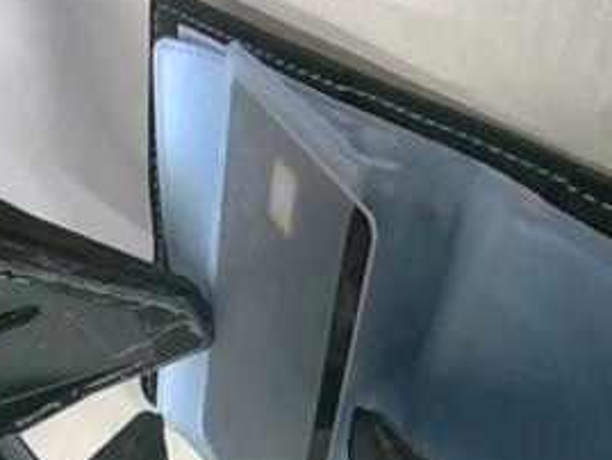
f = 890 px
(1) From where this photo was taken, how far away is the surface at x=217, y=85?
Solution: ~171 mm
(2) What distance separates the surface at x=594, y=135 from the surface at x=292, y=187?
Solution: ~51 mm
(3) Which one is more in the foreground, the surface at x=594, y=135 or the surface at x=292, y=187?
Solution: The surface at x=594, y=135
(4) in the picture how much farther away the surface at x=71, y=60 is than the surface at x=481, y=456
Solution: ~106 mm
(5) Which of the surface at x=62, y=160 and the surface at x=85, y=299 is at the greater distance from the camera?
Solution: The surface at x=62, y=160
